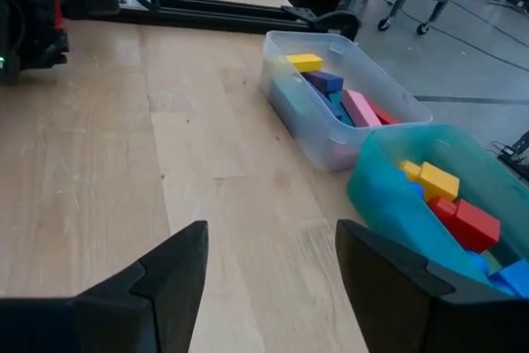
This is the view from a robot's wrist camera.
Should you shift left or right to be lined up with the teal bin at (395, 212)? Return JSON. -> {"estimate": "right"}
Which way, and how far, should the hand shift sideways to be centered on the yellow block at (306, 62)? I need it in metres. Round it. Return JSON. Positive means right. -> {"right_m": 0.07}
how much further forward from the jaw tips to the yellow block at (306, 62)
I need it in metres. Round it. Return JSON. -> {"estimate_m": 0.33}
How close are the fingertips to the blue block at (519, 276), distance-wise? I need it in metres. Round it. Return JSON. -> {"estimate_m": 0.26}
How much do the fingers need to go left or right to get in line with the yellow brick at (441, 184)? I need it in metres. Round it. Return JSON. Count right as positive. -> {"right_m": 0.18}
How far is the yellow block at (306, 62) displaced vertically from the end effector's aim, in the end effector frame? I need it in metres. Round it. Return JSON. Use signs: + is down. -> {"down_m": -0.05}
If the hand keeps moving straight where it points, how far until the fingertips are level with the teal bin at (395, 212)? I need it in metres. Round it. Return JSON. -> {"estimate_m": 0.14}
